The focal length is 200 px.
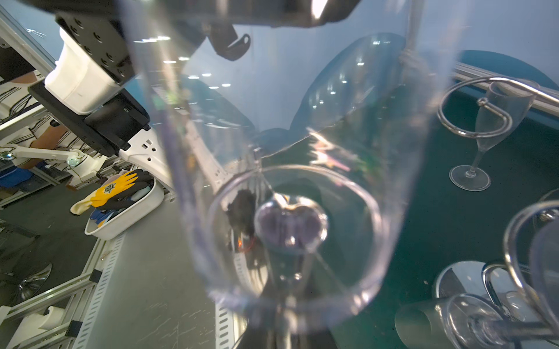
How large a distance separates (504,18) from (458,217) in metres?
0.468

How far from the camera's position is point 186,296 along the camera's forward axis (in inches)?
18.40

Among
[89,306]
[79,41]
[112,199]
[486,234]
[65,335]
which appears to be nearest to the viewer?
[79,41]

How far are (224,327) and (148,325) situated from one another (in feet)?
0.662

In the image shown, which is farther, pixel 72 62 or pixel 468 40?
pixel 468 40

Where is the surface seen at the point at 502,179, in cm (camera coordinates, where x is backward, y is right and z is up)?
(-41.5, 47.0, -4.2)

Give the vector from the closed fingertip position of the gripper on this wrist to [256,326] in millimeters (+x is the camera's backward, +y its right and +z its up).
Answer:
(33, -7, 1)

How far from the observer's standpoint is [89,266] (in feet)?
2.067

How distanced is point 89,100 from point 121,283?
53.2 cm

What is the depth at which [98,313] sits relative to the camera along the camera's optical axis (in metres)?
0.512

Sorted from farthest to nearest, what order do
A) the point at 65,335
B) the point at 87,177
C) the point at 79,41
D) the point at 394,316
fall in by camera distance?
the point at 87,177, the point at 65,335, the point at 394,316, the point at 79,41

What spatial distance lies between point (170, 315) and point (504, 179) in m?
0.786

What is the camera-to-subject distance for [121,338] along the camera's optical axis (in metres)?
0.453

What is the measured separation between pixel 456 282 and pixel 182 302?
1.817 ft

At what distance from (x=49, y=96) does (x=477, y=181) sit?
0.767 m

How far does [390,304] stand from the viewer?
34.3cm

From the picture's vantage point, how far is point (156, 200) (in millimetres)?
699

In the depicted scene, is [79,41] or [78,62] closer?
[79,41]

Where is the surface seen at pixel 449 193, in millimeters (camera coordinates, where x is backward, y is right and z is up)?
(-430, 370, -72)

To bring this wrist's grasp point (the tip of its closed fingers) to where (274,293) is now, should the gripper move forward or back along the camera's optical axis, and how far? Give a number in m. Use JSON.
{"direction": "back", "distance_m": 0.019}

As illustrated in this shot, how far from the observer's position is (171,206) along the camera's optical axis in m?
0.699

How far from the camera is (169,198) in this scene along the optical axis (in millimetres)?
726

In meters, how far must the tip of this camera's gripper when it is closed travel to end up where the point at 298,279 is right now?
0.023

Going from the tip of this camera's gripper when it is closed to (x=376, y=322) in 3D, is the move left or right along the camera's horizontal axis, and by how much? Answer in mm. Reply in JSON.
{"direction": "right", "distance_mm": 163}

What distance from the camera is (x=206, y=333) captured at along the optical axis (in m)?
0.404

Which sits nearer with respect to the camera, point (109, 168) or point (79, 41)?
point (79, 41)

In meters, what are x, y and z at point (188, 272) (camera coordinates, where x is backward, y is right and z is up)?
(-0.507, -0.240, -0.275)
